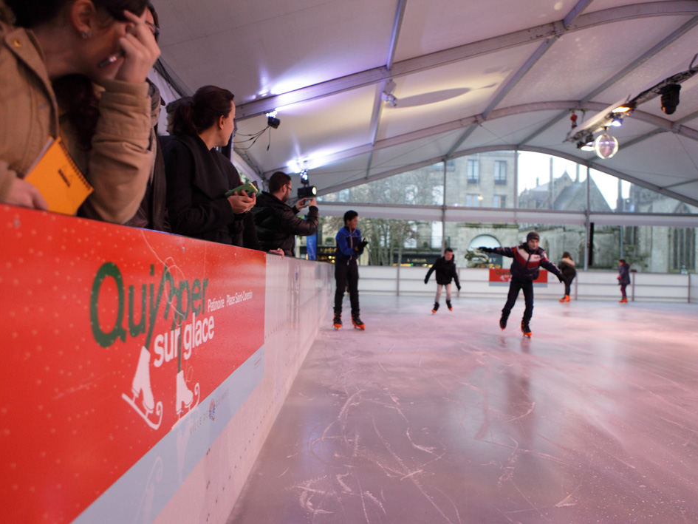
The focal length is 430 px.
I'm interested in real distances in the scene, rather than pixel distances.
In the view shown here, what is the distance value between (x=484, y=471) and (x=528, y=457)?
277 mm

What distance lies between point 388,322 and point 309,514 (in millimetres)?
5202

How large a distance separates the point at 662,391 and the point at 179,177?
132 inches

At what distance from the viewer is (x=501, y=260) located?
1425 centimetres

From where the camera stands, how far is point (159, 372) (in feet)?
2.78

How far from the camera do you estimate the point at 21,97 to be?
65 cm

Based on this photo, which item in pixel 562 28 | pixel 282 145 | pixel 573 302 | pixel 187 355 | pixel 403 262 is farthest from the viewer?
pixel 403 262

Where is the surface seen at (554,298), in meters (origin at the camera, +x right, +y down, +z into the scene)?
(6.37, 1.12, 13.32)

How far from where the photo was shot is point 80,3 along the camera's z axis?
2.48 ft

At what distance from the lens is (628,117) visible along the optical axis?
1084 cm

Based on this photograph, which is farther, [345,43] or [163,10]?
[345,43]

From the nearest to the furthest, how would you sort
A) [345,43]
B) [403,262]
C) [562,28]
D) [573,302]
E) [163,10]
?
[163,10]
[345,43]
[562,28]
[573,302]
[403,262]

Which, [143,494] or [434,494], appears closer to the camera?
[143,494]

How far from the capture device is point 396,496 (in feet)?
5.02

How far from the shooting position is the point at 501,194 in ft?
47.2

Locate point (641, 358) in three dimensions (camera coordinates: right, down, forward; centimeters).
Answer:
(283, 93, 414)

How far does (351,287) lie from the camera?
5731 mm

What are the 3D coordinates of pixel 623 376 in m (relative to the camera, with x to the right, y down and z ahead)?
(2.17, 0.90, 3.38)

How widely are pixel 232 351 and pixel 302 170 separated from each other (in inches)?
353

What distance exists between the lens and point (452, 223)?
1449cm

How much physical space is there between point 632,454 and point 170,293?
2.09 m

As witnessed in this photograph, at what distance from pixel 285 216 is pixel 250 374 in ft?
5.34

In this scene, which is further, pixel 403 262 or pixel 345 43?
pixel 403 262
